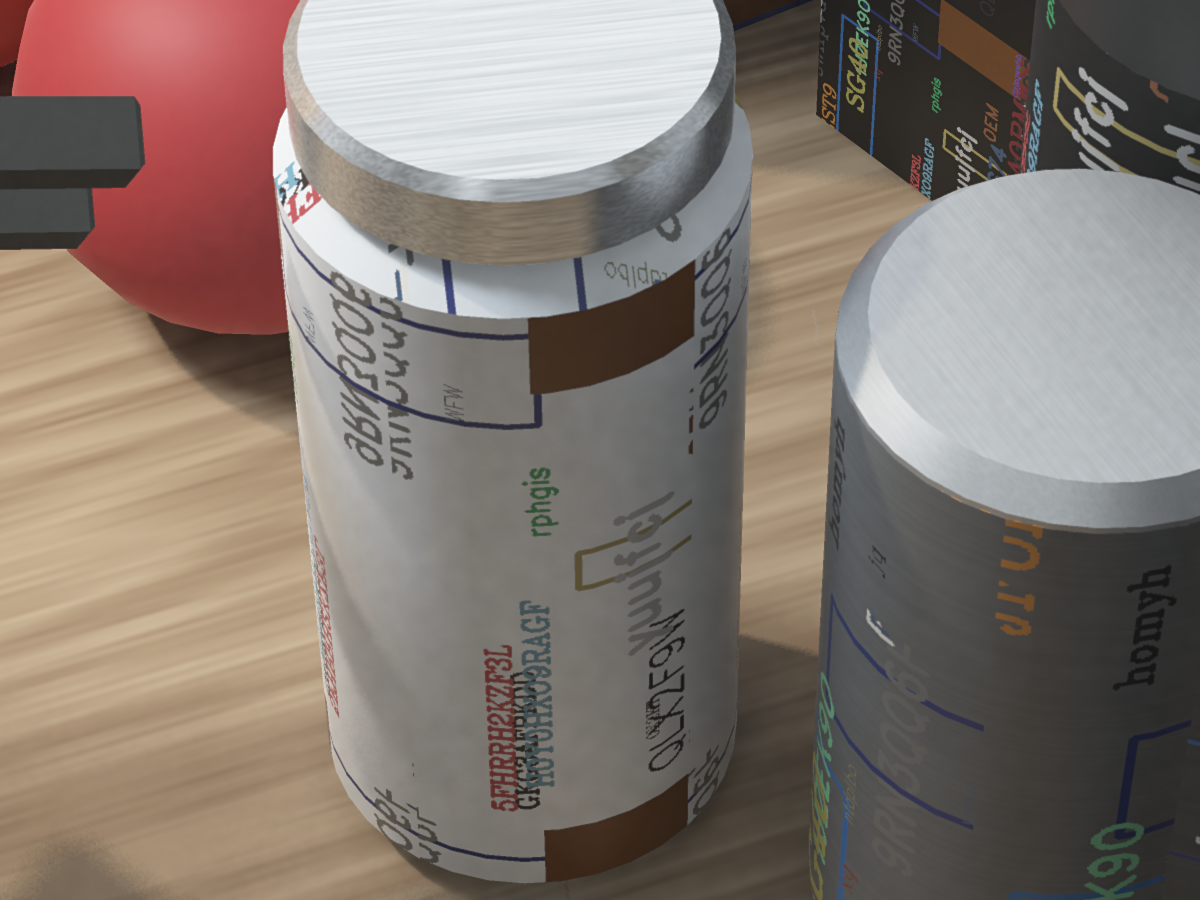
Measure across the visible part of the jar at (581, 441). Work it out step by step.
Physical size ≈ 6.3 cm
Endpoints: (300, 441), (744, 441)
Size in the image = 744 − 300 = 444 px
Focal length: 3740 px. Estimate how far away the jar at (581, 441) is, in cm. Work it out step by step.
Depth = focal length × physical size ÷ size in the image = 3740 × 6.3 ÷ 444 = 53.1 cm
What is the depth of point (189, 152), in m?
0.606
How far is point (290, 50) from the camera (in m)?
0.488
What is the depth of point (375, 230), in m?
0.480
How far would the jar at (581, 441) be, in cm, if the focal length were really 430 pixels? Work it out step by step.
Depth = focal length × physical size ÷ size in the image = 430 × 6.3 ÷ 444 = 6.1 cm
